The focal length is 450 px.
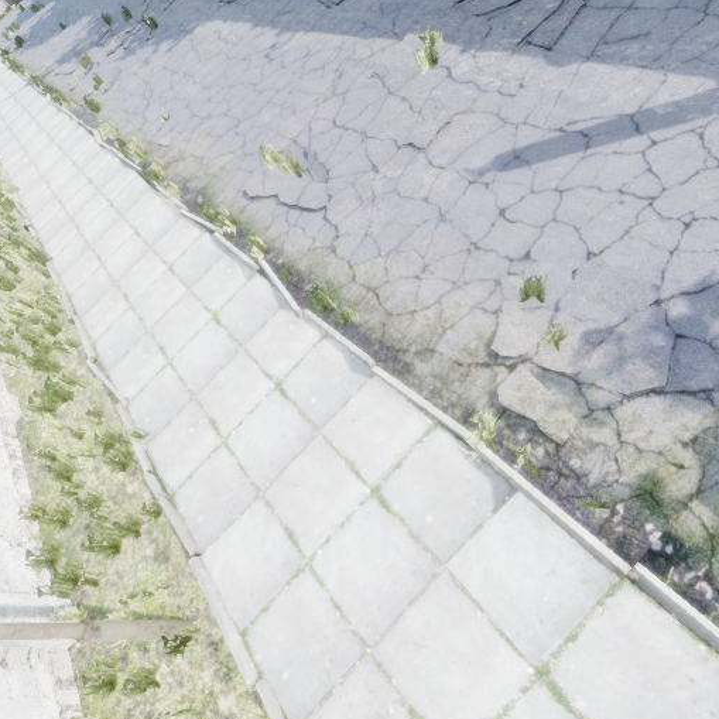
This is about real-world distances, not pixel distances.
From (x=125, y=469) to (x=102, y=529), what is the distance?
35.6 inches

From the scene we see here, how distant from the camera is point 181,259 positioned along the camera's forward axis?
825 cm

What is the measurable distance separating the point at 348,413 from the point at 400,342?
3.49ft

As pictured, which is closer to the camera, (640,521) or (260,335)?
(640,521)

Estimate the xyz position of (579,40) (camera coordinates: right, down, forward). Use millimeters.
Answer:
(3177, -4644, 6734)

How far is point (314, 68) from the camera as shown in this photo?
9.60 m

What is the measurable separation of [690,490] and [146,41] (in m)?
20.0

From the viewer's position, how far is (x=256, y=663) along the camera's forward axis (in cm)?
441

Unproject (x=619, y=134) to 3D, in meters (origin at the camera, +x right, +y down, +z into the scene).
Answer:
(3.14, -2.74, 5.67)

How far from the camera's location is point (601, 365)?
177 inches

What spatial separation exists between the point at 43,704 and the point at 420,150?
841 cm

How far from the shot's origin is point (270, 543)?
4920mm

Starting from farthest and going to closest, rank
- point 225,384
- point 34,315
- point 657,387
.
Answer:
point 34,315 → point 225,384 → point 657,387

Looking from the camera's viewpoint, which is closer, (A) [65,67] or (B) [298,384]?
(B) [298,384]

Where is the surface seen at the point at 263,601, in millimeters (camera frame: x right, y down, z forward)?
(-1005, 2488, 4625)

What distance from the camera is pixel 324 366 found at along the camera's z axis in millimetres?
5784

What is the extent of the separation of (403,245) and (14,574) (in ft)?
21.7

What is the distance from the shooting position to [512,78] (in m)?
6.93

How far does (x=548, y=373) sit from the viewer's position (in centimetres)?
465

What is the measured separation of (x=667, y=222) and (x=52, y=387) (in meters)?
9.04

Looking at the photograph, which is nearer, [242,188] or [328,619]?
[328,619]

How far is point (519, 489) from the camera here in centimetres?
421

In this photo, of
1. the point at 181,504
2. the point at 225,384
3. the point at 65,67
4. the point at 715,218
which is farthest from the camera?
the point at 65,67
